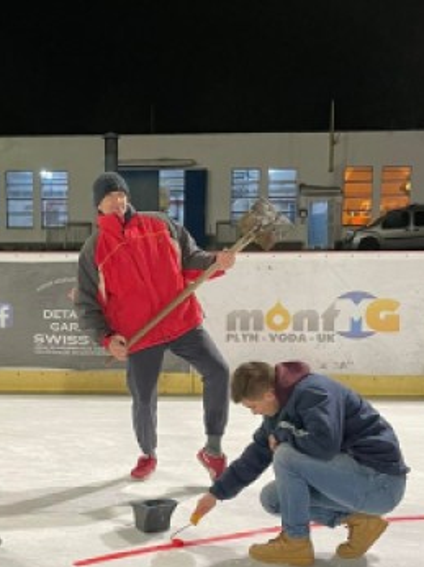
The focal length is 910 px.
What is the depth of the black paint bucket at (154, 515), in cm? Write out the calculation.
Edges: (131, 504), (177, 504)
Physical size ≈ 19.9 cm
Apparent size = 177 − 131 = 46 px
Depth = focal length × physical size ÷ apparent size = 910 × 19.9 ÷ 46 = 393.7 cm
